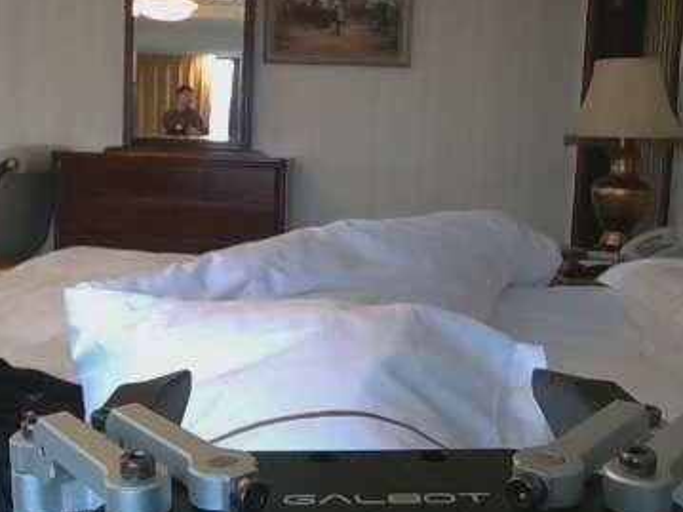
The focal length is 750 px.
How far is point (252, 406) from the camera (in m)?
0.555
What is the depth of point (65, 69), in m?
3.885
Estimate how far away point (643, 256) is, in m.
2.388
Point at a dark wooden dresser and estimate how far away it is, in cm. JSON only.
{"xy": [191, 202], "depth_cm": 351.5}
